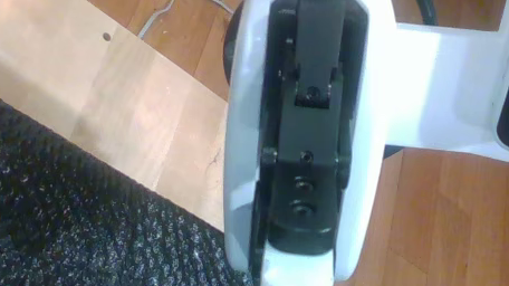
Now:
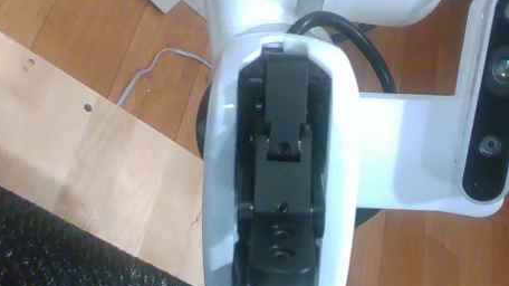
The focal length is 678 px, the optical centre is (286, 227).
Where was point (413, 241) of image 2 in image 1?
[426, 199]
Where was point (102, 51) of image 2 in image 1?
out of view
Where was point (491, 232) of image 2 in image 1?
[505, 193]
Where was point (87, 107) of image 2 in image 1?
[106, 36]
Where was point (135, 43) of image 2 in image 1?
out of view
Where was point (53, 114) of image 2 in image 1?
[70, 41]
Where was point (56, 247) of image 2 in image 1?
[73, 175]
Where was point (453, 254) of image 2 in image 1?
[466, 213]
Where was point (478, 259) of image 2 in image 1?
[490, 220]
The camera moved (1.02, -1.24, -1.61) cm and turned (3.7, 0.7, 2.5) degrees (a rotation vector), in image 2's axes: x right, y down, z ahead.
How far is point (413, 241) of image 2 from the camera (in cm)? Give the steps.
In image 1: (426, 199)
Lens distortion: small
With the camera's turn undone = (426, 199) rotated by (-3.7, -0.7, -2.5) degrees = (417, 237)
Parallax in x = 417 - 413 = 4 px, too small to triangulate
Depth: about 230.0 cm
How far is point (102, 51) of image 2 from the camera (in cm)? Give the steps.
In image 1: out of view, so can't triangulate
Depth: about 176.9 cm
